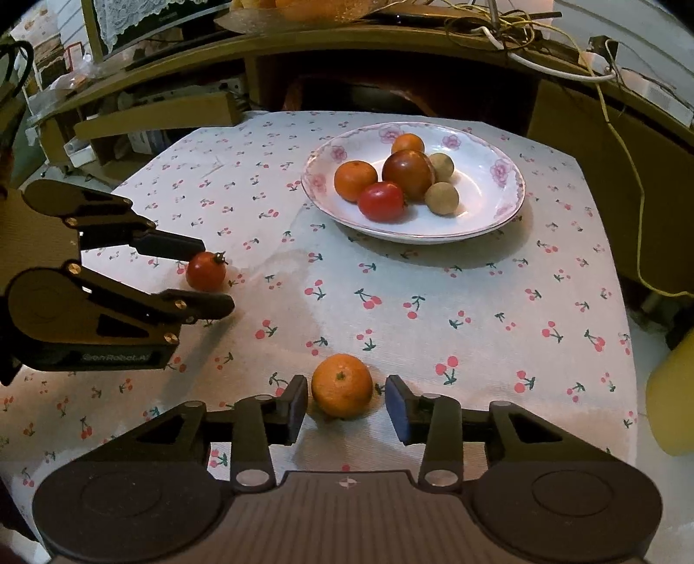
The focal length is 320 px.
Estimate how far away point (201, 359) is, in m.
0.187
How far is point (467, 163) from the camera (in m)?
0.269
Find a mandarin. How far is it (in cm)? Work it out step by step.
Location: (342, 385)
Opposite edges: (342, 353), (342, 419)
Apparent size = 419 - 353 = 66 px
Physical size ≈ 3.0 cm
Depth = focal length * physical size / apparent size = 320 * 3.0 / 66 = 14.5 cm
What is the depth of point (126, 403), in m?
0.169
